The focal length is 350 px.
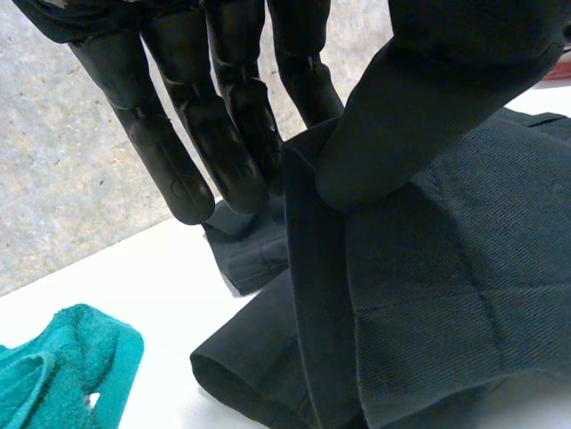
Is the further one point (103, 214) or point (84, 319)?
point (103, 214)

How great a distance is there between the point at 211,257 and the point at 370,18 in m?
0.60

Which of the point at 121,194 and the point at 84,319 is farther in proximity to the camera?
the point at 121,194

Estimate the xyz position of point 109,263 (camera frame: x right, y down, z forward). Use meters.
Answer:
(-0.251, 0.065, 0.494)

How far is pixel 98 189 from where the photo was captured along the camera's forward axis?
1.816 feet

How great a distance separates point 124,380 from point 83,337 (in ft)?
0.21

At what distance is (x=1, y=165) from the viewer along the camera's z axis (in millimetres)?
494

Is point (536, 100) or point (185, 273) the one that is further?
point (536, 100)

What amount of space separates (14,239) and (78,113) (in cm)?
21.1

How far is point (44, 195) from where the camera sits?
523 mm

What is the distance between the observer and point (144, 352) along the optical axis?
259 millimetres

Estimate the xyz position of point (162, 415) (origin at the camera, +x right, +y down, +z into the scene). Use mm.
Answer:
(-71, 113, 198)

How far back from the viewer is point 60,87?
50.5cm

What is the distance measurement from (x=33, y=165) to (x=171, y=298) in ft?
1.18

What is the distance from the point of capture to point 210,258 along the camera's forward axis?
380 millimetres

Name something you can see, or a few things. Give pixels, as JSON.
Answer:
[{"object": "garment", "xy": [428, 269]}]

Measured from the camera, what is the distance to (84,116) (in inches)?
20.69

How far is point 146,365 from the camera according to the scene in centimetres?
24.4
